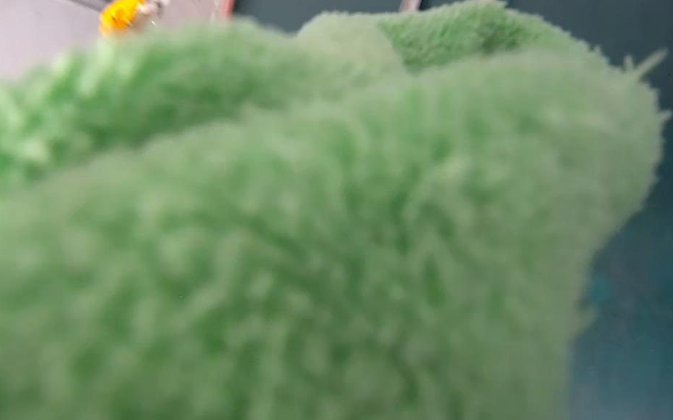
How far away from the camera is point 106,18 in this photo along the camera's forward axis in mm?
690

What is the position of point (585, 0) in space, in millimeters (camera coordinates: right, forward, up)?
(134, 288, 108)

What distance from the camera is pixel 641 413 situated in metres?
0.244

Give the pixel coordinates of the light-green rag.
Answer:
(179, 313)

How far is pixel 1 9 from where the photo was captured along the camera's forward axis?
715mm

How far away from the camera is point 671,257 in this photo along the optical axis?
24.6 cm

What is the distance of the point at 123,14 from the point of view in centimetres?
67.6

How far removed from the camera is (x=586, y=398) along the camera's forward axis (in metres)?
0.259

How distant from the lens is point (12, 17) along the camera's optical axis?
2.381 ft

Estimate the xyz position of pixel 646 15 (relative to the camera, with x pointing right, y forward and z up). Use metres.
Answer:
(0.153, 0.267, 0.091)

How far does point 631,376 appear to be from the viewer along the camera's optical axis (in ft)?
0.815
